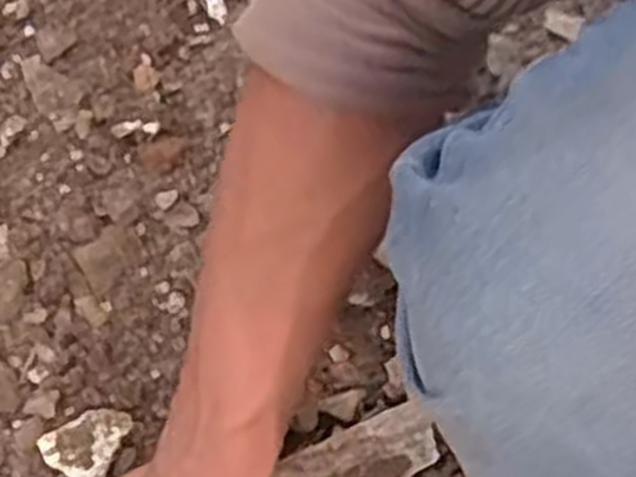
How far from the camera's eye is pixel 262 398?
0.447 m

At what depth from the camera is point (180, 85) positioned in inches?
26.70

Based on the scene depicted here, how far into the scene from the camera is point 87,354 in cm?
61.3

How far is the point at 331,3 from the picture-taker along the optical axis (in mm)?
397

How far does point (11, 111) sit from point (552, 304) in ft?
1.691

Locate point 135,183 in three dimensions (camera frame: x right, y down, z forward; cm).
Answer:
(-11.6, -3.4, 64.6)

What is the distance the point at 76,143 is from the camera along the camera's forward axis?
654mm

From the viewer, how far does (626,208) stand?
8.43 inches

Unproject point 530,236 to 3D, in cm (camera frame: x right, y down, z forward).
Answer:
(4.4, 0.0, 22.4)

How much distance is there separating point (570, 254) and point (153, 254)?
452 mm

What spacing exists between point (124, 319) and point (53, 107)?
145mm

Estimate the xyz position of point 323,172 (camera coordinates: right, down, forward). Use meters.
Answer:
(0.001, -0.026, 0.427)

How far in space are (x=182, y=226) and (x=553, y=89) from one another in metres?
0.416

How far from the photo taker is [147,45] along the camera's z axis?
677 millimetres

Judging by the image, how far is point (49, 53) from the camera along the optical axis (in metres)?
0.670

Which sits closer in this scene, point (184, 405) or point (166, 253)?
point (184, 405)

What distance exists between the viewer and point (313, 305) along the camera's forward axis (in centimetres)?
44.4

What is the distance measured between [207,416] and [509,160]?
0.828ft

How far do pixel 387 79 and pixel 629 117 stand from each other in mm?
188
